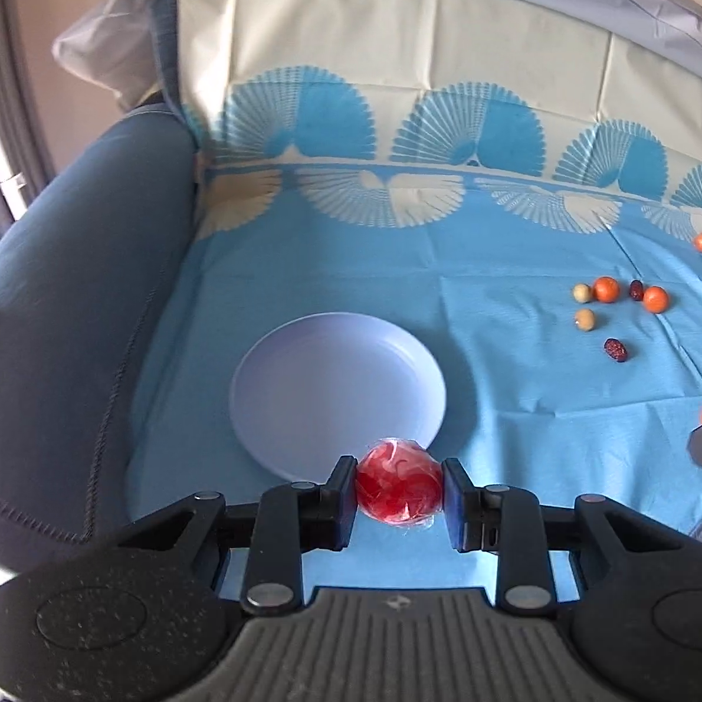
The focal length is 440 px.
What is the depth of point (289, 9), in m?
0.475
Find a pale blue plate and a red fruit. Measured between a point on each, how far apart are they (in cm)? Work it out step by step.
Pale blue plate: at (324, 386), depth ≈ 41.1 cm
Red fruit: at (400, 489), depth ≈ 13.1 cm
Offset in the image plane ≈ 7.5 cm
Depth offset = 41.1 - 13.1 = 28.0 cm
Total distance = √(offset in the image plane² + depth offset²) = √(7.5² + 28.0²) = 29.0 cm
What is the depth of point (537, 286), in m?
0.544
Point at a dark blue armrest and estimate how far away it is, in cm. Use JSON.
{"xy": [75, 287], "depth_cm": 31.0}
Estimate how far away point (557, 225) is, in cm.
64.3
